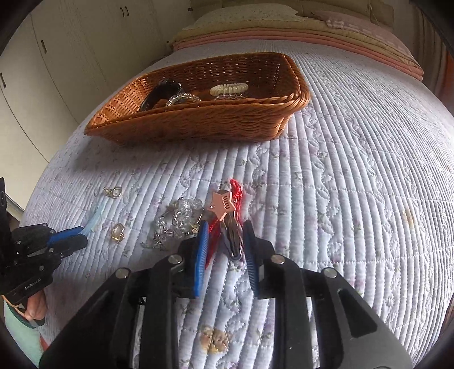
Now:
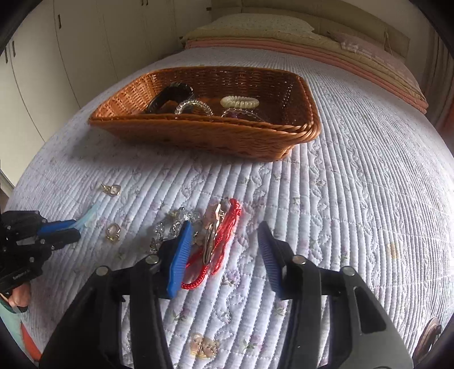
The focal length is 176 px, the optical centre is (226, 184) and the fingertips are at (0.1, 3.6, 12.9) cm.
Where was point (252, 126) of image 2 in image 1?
[238, 104]
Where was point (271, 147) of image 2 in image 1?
[262, 123]
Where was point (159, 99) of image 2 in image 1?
[150, 99]
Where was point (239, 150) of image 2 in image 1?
[232, 133]
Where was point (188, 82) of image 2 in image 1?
[177, 79]
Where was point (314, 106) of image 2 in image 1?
[301, 78]
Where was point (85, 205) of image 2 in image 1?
[91, 211]
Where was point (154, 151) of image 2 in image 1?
[151, 149]
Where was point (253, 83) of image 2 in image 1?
[240, 69]
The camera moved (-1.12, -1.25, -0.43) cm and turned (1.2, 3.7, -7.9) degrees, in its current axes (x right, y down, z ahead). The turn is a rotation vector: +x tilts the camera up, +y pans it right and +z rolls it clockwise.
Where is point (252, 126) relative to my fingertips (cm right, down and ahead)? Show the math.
In image 1: (238, 104)
Lens distortion: too large to triangulate
Depth ≈ 13.1 cm
Right of the camera ≈ 2.0 cm
Down from the camera ≈ -4.5 cm
From the fingertips = (right, down, depth) - fingertips = (2.0, -4.5, 13.1) - (0.1, 3.6, 12.9) = (1.9, -8.1, 0.2) cm
Is that point where the fingertips would close? no
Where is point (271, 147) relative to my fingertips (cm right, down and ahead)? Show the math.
In image 1: (262, 123)
Lens distortion: too large to triangulate
Depth ≈ 15.3 cm
Right of the camera ≈ 4.1 cm
Down from the camera ≈ -3.4 cm
From the fingertips = (right, down, depth) - fingertips = (4.1, -3.4, 15.3) - (0.1, 3.6, 12.9) = (4.0, -7.0, 2.4) cm
Is that point where the fingertips would close? no
